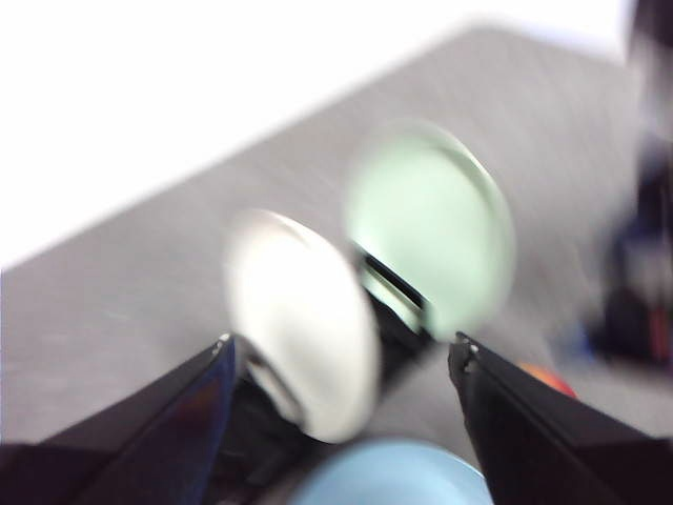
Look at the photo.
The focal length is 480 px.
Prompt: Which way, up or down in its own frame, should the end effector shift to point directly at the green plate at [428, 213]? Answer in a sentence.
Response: It's down in the gripper's frame.

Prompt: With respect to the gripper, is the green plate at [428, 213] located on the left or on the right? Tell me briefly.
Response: Right!

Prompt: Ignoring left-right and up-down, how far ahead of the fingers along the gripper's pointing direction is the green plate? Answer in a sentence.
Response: The green plate is 35.4 cm ahead.

